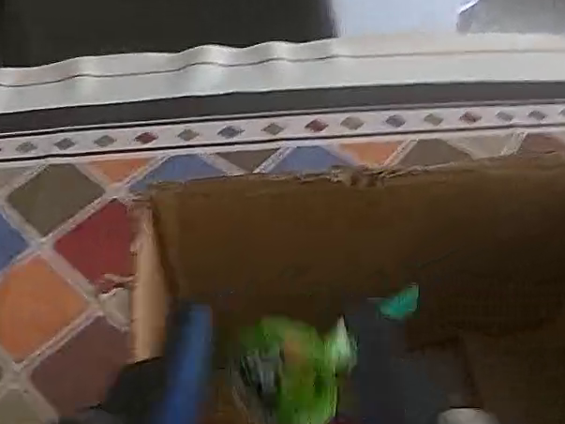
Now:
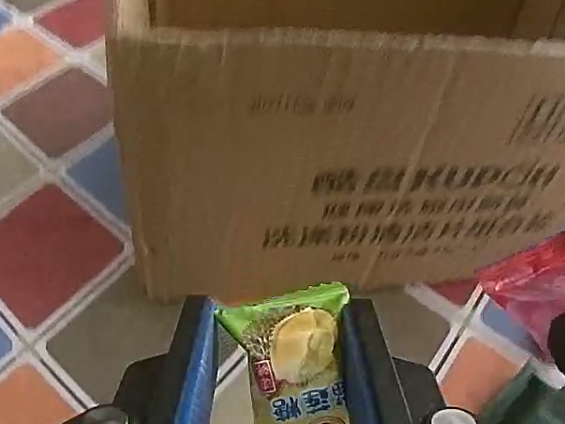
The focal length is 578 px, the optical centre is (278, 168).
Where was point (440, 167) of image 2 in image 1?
out of view
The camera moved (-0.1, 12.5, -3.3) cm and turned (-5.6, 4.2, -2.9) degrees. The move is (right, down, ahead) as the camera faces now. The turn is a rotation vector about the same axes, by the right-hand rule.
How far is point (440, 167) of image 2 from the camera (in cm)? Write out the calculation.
In image 1: out of view, so can't triangulate
Depth ≈ 20.6 cm
